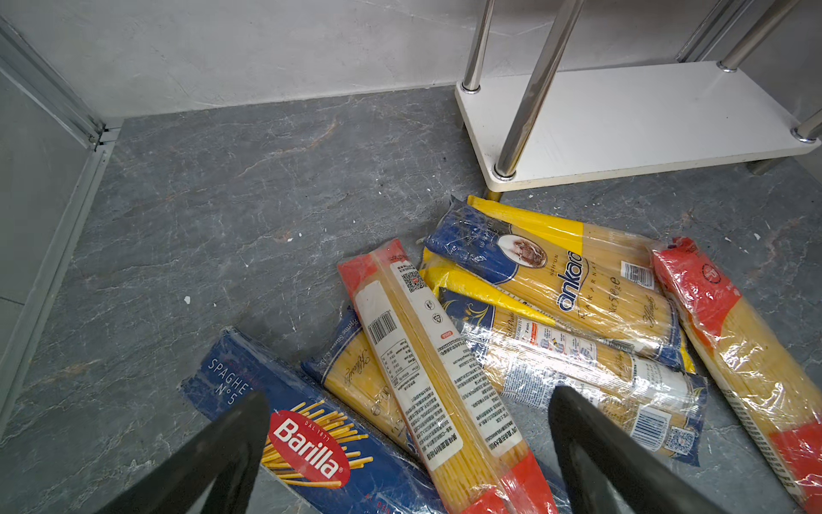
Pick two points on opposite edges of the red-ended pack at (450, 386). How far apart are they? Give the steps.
True size ≈ 7.9 cm
Edge pixels: (401, 411), (482, 370)
Size in the image = sqrt((482 - 401)^2 + (411 - 370)^2) = 91 px
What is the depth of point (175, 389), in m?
0.296
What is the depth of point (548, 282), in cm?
30.5
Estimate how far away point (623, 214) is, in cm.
42.0
